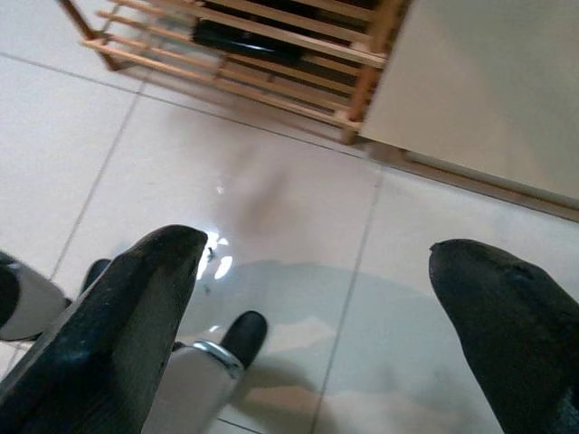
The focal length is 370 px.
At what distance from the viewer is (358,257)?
2.347 feet

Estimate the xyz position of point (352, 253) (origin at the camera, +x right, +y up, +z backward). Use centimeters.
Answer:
(12.2, -7.9, -71.7)

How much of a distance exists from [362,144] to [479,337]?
0.69 metres

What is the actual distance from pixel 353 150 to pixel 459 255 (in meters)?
0.68

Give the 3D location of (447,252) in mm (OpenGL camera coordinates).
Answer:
(40, -10, -93)

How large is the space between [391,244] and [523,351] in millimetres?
670

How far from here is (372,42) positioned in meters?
0.51

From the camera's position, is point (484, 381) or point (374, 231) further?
point (374, 231)

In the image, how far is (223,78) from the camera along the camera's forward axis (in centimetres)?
80.4

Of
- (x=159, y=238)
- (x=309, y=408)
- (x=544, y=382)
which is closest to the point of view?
(x=544, y=382)

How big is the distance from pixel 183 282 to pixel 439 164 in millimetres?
734

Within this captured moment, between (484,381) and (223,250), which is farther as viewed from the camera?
(223,250)

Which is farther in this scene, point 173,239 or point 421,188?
point 421,188

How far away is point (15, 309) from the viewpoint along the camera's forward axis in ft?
1.23

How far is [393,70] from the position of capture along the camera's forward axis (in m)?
0.54

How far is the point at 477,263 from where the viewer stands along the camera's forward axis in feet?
0.27

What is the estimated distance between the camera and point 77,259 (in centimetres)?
72.3

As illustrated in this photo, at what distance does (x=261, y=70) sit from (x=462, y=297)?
0.78 metres

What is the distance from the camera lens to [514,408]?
7.2 cm

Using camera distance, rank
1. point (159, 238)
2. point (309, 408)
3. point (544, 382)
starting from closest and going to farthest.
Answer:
point (544, 382) < point (159, 238) < point (309, 408)

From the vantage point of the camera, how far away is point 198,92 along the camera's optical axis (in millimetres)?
789

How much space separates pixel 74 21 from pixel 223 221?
18.97 inches

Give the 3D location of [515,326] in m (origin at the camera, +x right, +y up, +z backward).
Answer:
(0.043, -0.021, -0.069)
